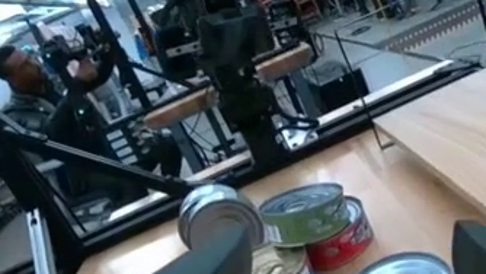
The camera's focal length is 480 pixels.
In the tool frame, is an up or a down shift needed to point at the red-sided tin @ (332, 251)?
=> Move the gripper down.
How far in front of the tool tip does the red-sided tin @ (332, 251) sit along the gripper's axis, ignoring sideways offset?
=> About 30.1cm, forward only.
